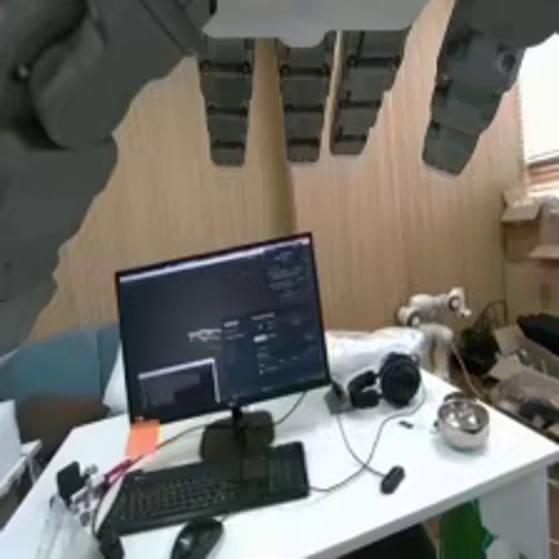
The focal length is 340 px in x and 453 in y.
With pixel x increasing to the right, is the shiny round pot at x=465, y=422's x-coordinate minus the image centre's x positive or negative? positive
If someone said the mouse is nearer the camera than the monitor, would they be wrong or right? right
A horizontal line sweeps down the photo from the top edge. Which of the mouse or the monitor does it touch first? the monitor
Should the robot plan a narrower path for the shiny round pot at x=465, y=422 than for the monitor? yes
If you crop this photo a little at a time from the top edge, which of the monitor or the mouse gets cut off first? the monitor
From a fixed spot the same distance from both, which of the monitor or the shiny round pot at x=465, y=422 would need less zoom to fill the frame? the monitor
